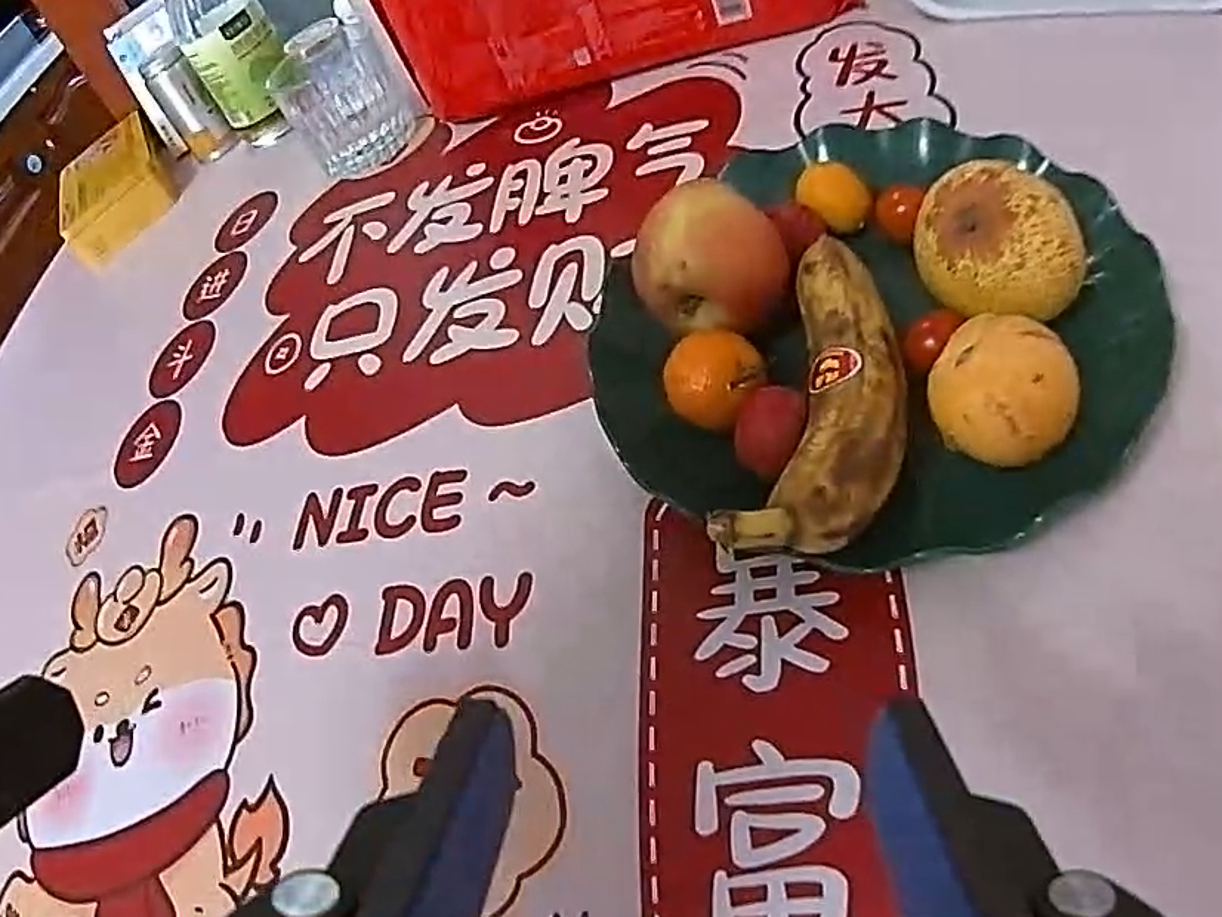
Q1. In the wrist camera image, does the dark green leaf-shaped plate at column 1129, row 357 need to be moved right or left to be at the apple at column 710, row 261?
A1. left

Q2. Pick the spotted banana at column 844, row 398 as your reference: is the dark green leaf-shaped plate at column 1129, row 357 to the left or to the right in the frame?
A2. right

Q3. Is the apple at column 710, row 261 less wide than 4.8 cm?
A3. no

